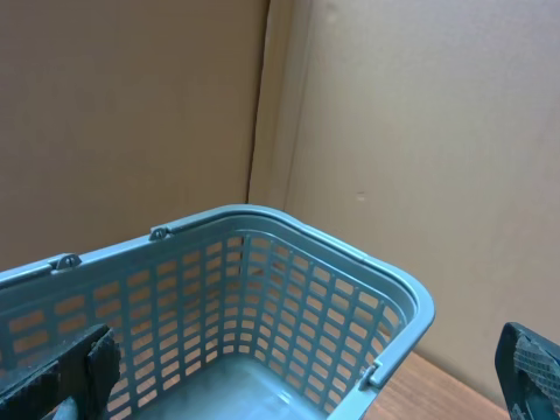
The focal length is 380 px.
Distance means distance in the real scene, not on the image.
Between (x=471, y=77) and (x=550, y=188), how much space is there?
0.197 metres

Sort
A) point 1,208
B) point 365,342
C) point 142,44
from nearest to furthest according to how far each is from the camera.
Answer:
point 365,342, point 1,208, point 142,44

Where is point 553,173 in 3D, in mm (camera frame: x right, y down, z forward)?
(384, -52, 499)

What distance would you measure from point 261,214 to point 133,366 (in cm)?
24.8

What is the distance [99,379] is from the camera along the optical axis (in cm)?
9.1

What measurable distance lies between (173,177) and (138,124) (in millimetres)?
111

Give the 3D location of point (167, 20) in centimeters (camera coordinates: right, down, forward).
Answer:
(-15.9, -27.0, 55.0)

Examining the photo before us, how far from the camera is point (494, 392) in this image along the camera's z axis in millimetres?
627

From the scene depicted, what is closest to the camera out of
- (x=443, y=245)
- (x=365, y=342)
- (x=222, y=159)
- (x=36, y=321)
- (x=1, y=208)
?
(x=36, y=321)

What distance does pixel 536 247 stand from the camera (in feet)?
1.756

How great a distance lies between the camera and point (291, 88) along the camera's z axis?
74.7 centimetres

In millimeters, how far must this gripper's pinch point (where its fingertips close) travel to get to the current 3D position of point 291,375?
514

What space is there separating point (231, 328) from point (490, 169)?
0.465 m

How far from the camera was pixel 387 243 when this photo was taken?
2.327 ft

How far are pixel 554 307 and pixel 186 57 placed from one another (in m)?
0.677

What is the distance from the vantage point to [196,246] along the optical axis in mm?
489

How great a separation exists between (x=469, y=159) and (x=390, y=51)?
8.74 inches

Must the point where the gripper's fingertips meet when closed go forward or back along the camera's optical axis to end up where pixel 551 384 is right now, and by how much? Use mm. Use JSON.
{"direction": "back", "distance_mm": 25}

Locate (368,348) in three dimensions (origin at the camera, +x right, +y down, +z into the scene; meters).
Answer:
(0.108, 0.168, 0.451)

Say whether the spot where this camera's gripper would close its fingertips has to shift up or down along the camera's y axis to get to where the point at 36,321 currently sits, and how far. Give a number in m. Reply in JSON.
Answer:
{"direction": "down", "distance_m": 0.069}

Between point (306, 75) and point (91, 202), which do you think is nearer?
point (91, 202)

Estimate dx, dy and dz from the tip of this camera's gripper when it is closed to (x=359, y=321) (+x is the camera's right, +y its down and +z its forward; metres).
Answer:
(0.093, 0.104, 0.365)

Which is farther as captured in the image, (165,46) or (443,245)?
(443,245)

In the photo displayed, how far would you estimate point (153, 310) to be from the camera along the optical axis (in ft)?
1.536

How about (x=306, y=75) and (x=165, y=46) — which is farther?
(x=306, y=75)

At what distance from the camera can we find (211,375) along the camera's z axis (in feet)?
1.855

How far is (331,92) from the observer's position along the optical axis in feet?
2.346
